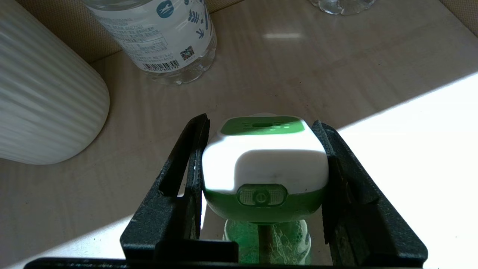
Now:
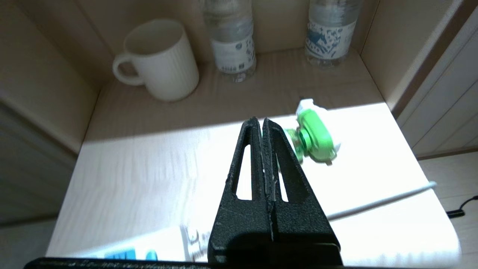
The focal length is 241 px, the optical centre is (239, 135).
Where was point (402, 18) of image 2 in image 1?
out of view
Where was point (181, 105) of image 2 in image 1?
[88, 165]
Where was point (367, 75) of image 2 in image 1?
[440, 10]
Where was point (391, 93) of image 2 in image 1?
out of view
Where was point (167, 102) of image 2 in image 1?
[59, 164]
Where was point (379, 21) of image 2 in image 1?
out of view
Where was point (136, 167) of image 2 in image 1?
out of view
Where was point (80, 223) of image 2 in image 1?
out of view
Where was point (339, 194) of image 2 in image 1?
out of view
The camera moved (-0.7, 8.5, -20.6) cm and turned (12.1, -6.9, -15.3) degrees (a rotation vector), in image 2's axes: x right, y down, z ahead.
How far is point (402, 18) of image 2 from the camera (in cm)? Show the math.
In image 1: out of view, so can't triangulate
Depth by eye ≈ 30.0 cm
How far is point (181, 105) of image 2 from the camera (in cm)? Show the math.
In image 1: (88, 165)
Lens distortion: small
Corrected for the turn = (88, 165) rotated by (-12.1, 6.9, 15.3) degrees = (113, 178)
Disparity in y = 178 - 105 = 73 px
Pixels from centre = 178 - 135 = 43 px
Depth = (focal length × move down - pixels from centre × move ahead) / disparity = (241 × 8.5 - 43 × (-20.6)) / 73 = (2048.5 - (-885.8)) / 73 = 2934.3 / 73 = 40.2 cm
